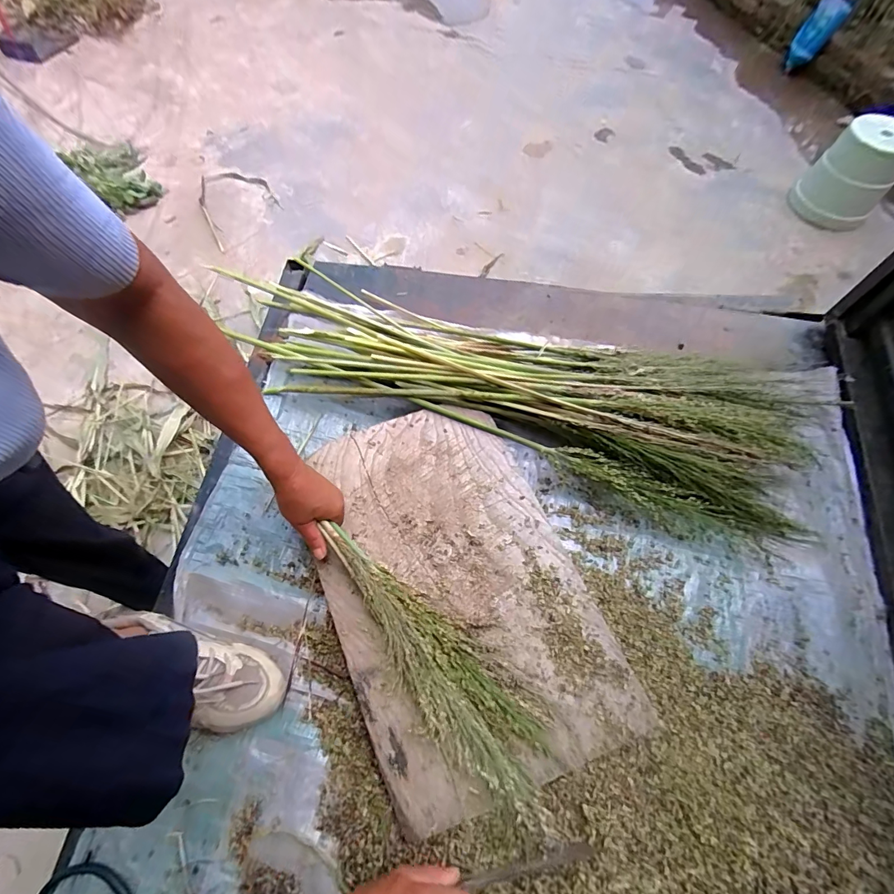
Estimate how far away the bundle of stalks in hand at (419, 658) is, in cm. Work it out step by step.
Edges: (321, 523), (546, 833)
Actual span: about 43.4 cm
Span in the image = sqrt((546 - 321)^2 + (833 - 523)^2) = 383 px
Focal length: about 420 px
Depth = focal length * actual span / span in the image = 420 * 43.4 / 383 = 47.6 cm
